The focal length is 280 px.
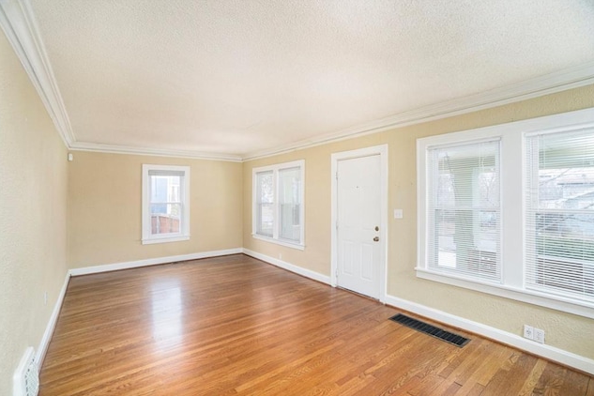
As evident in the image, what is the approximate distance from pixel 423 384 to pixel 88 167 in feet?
20.4

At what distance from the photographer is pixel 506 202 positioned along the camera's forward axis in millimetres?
2770

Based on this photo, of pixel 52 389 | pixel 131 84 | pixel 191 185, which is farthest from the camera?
pixel 191 185

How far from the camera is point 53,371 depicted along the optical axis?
237 centimetres

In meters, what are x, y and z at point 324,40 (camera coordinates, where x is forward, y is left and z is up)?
(1.92, -0.19, 1.07)

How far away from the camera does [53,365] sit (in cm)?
245

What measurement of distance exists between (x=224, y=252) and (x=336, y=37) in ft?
19.9

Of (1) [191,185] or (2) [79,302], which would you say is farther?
(1) [191,185]

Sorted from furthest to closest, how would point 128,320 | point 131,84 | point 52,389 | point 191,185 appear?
point 191,185 > point 128,320 > point 131,84 > point 52,389

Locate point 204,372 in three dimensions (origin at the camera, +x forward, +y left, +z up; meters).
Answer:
(2.36, 0.78, -1.45)

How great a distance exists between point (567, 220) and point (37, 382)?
4413 mm

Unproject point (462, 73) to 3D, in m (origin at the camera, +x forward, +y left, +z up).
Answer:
(2.44, -1.43, 1.08)

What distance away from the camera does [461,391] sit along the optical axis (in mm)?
2148

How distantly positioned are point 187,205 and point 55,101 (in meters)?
3.67

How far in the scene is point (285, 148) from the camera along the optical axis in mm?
5649

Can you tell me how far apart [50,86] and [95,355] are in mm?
2504

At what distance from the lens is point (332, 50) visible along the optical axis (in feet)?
6.72

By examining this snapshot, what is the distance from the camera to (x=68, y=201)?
5.16 meters

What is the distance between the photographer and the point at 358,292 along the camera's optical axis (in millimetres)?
4252

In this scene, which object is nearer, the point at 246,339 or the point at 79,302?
the point at 246,339

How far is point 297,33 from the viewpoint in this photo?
6.01ft

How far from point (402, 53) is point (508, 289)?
2436mm

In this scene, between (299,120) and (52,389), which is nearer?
(52,389)
